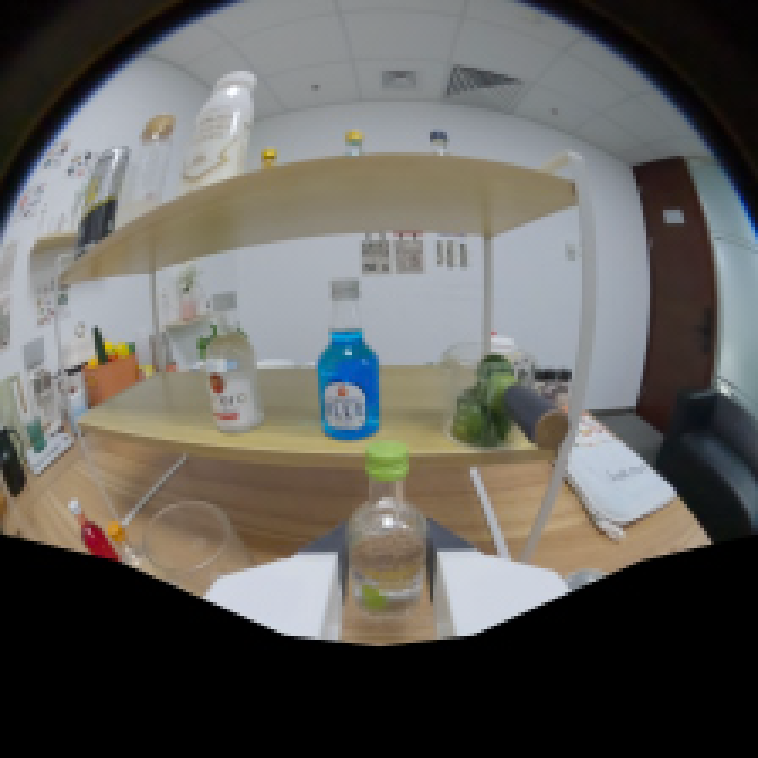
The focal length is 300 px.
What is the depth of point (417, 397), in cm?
25.5
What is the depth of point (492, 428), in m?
0.164
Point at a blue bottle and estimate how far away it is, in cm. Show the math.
Pixel: (350, 370)
Opposite edges: (348, 282), (348, 438)
Apparent size = 438 - 282 = 156 px
True size ≈ 9.6 cm
Distance from the camera = focal length * true size / apparent size = 300 * 9.6 / 156 = 18.5 cm
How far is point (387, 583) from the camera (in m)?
0.101
